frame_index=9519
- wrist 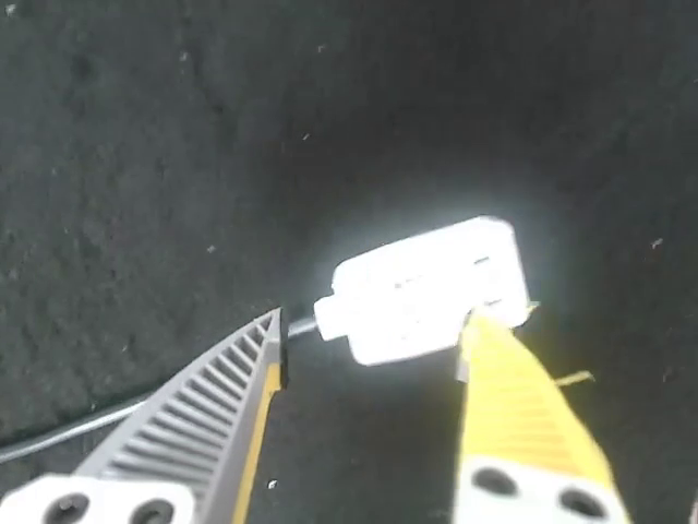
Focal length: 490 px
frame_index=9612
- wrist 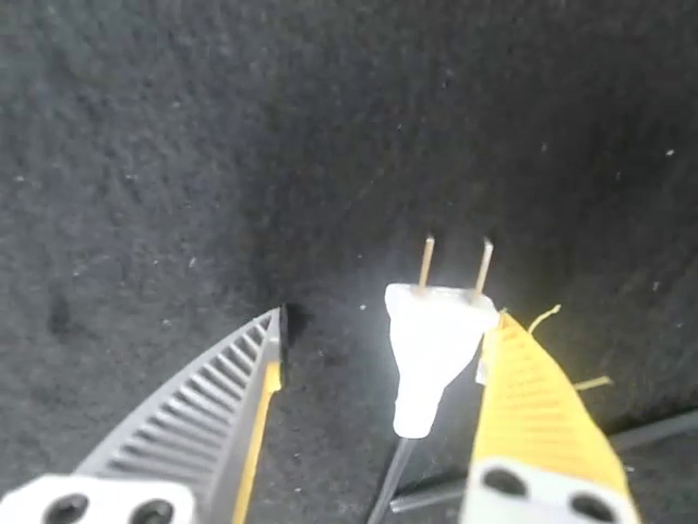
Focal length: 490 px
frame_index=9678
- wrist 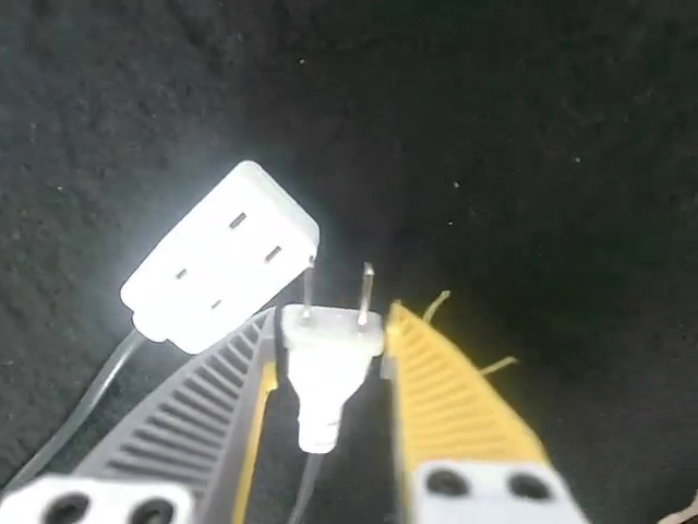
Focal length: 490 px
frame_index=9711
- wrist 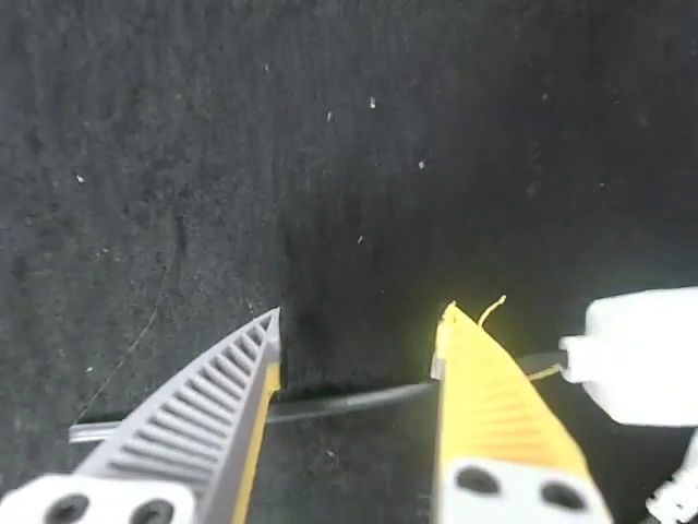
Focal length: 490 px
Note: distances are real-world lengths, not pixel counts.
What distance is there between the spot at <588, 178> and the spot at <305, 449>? 0.103 m.
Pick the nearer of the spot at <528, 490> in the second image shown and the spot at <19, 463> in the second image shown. The spot at <528, 490> in the second image shown.
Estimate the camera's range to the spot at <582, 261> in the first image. 0.161 m.
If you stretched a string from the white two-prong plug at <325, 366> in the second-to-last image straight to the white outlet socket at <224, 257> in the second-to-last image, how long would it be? 0.040 m.
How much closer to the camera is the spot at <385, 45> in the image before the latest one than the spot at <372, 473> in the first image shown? 0.030 m.
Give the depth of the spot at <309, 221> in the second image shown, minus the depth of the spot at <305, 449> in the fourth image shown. -0.023 m.
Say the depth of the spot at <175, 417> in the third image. 0.088 m.
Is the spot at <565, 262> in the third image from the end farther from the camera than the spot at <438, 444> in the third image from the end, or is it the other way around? The spot at <438, 444> in the third image from the end.
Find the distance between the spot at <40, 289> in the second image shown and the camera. 0.121 m.
